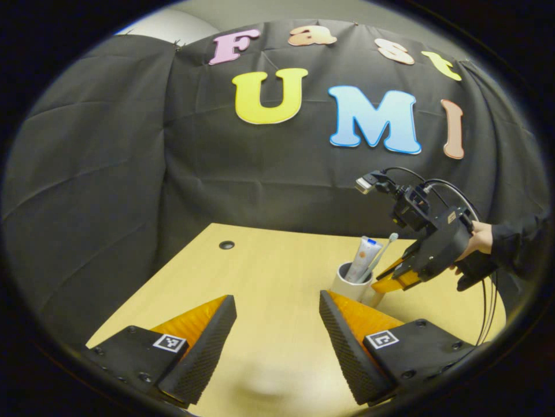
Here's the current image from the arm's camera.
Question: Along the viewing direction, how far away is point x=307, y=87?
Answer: ~645 mm.

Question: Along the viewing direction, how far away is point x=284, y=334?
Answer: ~318 mm.

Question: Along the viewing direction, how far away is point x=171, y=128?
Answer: ~781 mm.

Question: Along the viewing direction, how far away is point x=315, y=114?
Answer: ~682 mm.

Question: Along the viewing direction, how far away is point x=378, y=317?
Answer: ~87 mm.

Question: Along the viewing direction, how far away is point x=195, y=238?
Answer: ~704 mm.

